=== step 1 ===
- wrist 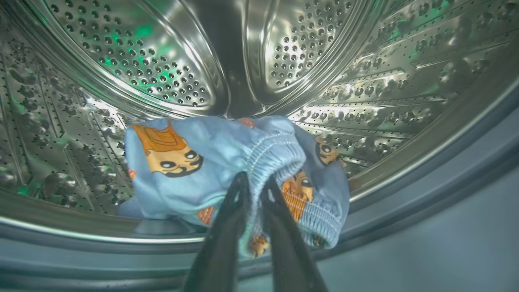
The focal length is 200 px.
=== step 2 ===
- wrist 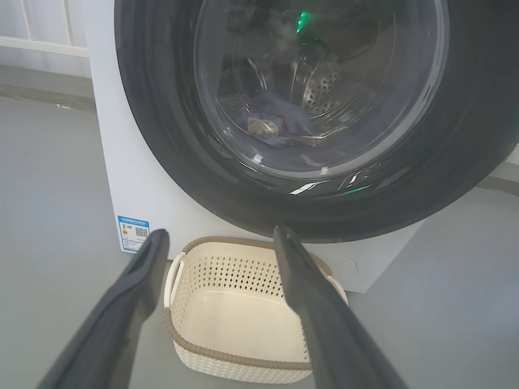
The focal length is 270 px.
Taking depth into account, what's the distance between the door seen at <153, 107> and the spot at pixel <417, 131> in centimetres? 35.8cm
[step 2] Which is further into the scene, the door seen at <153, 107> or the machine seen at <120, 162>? the machine
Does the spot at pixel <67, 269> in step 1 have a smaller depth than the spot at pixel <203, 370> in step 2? yes
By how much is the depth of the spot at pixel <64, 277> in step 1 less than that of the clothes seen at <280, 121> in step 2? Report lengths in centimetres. 35.6cm
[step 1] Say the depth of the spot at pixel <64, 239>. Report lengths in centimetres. 10.6cm
